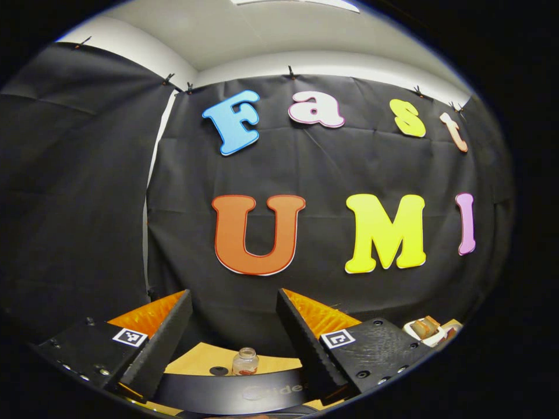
Question: Are the camera and pixel (279, 348) separated by more than 0.2 m? Yes or no?
Answer: yes

Question: What is the true 3D distance from pixel (349, 237) to pixel (131, 315)?
Answer: 0.57 m

Question: Guess how far pixel (183, 261) is from the lens.
Answer: 0.55 m

Question: How far from the camera would you say pixel (390, 198) is?
Answer: 0.56 m

Question: From where this photo was taken, how far away is pixel (96, 259)?
Answer: 0.37 m

Question: Which is at a greater distance from the camera, pixel (349, 237) or pixel (131, 315)?
Answer: pixel (349, 237)

Question: Can you measure pixel (317, 245) to pixel (183, 261)?
Answer: 0.45 m

